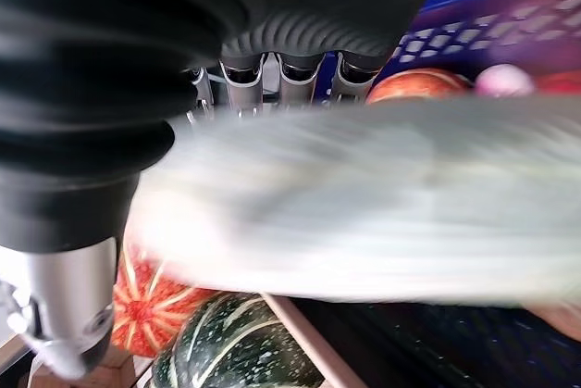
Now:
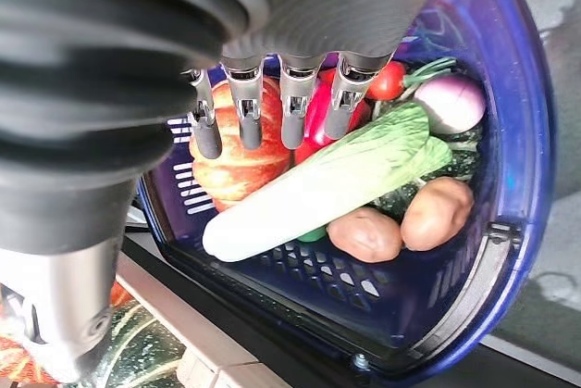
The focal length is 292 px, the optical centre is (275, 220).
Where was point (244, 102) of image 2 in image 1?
moved
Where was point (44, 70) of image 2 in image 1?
on the gripper
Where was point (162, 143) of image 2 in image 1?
on the gripper
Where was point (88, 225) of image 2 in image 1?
on the gripper
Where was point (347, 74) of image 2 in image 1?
on the gripper
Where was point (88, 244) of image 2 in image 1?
on the gripper
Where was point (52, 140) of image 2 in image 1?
on the gripper
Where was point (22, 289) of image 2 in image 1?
on the gripper
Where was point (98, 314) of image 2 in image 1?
on the gripper
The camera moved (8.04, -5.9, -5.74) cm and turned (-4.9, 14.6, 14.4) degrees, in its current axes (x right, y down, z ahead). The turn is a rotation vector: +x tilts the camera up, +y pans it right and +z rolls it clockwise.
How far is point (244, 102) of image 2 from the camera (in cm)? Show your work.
In image 1: it moved, so can't triangulate
Depth by eye: about 15.2 cm
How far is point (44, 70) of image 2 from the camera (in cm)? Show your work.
In image 1: it moves with the camera, so can't triangulate
Depth by eye: about 4.0 cm
